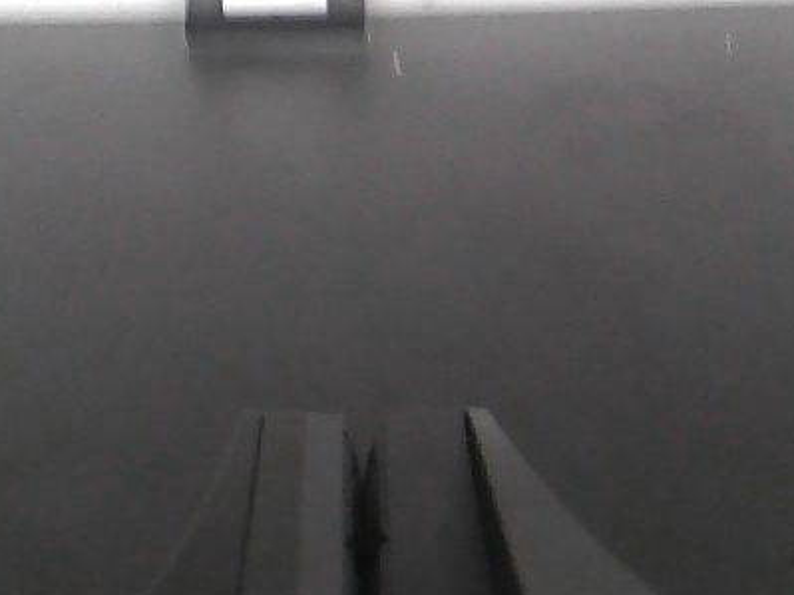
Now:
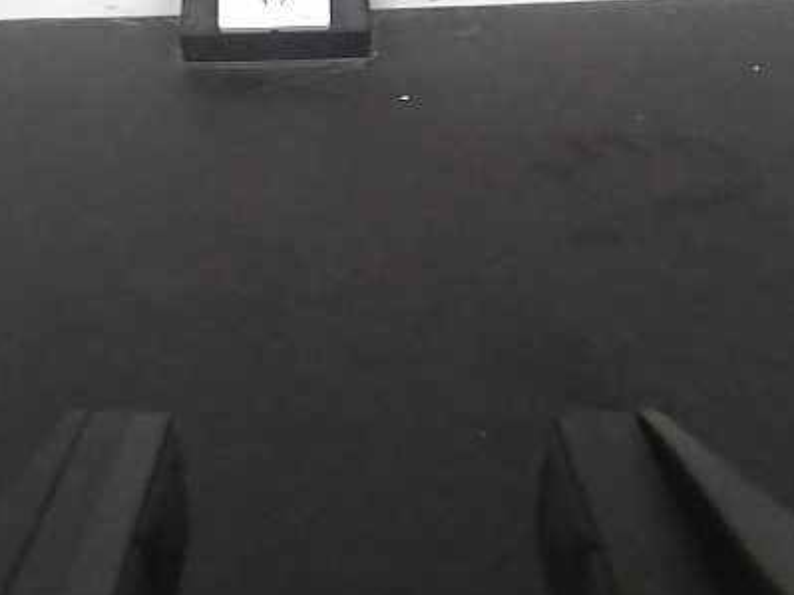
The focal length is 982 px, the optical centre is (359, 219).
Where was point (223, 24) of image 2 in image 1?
[227, 8]
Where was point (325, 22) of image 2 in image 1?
[322, 7]
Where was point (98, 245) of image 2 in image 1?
[101, 160]
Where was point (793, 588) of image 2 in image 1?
on the gripper
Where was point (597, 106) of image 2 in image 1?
[580, 67]
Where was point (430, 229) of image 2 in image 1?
[420, 147]
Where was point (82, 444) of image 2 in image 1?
on the gripper
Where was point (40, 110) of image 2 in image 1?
[51, 74]
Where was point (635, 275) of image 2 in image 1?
[616, 174]
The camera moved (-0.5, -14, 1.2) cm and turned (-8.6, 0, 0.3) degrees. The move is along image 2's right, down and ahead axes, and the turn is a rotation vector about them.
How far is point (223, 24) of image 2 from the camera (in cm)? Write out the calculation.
Same point in image 1: (227, 8)
Lens distortion: small
With the camera's turn undone = (227, 8) rotated by (8.6, 0, -0.3) degrees = (219, -152)
Disparity in y = -152 - 24 = -176 px
Pixels from centre = -152 - 219 = -371 px
Depth = (focal length · move down - pixels from centre · move ahead) / disparity = (982 · (-14) - (-371) · 1.2) / (-176) = (-13748 - (-445.2)) / (-176) = -13302.8 / (-176) = 75.6 cm
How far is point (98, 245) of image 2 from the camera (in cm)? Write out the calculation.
Same point in image 1: (101, 160)
Lens distortion: small
With the camera's turn undone = (101, 160) rotated by (8.6, 0, -0.3) degrees = (95, 11)
Disparity in y = 11 - 245 = -234 px
Pixels from centre = 11 - 219 = -208 px
Depth = (focal length · move down - pixels from centre · move ahead) / disparity = (982 · (-14) - (-208) · 1.2) / (-234) = (-13748 - (-249.6)) / (-234) = -13498.4 / (-234) = 57.7 cm
